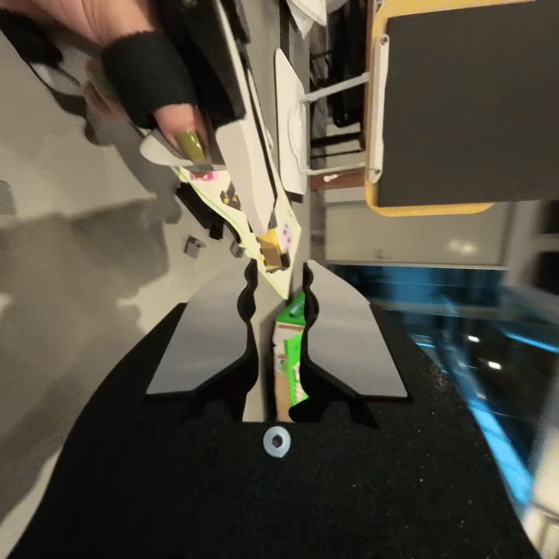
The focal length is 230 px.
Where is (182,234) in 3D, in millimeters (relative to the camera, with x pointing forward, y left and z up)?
(228, 94, 44)

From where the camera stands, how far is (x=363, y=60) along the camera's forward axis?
146.3 cm

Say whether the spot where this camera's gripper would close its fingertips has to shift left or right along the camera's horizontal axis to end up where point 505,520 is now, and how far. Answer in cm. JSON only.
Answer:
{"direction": "right", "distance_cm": 4.1}

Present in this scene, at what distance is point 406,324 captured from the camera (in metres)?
4.326

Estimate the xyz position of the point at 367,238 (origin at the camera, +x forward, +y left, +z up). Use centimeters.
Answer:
(368.9, -138.5, 64.8)

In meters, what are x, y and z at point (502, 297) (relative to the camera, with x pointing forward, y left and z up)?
(3.178, -3.024, -0.250)

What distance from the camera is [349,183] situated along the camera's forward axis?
2388 millimetres

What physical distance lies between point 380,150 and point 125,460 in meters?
0.481

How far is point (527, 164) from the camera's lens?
0.396 m

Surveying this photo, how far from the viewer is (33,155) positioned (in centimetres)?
12.7

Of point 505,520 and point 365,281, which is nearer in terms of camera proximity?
point 505,520

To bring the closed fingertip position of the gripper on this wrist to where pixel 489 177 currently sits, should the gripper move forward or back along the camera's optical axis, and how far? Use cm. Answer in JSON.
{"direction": "forward", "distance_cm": 26.3}

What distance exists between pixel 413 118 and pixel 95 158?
46.4 centimetres

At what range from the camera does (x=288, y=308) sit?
48.5 centimetres

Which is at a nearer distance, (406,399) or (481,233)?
(406,399)

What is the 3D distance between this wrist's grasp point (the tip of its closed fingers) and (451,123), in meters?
0.456

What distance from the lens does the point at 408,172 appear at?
41.6 cm

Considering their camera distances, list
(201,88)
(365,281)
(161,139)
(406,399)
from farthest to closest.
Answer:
(365,281)
(161,139)
(201,88)
(406,399)

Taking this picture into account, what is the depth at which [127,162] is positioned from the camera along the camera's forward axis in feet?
0.573

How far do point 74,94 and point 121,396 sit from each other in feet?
0.600

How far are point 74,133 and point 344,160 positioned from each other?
12.941ft

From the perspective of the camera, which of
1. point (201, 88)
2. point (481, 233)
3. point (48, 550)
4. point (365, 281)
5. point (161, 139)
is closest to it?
point (48, 550)

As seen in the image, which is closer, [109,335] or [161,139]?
[161,139]

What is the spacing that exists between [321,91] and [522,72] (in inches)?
12.41

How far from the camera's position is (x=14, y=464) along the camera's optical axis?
127 millimetres

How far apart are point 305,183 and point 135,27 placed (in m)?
0.517

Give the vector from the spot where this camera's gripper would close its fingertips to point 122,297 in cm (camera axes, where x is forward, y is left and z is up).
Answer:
(3.3, 11.8, -2.3)
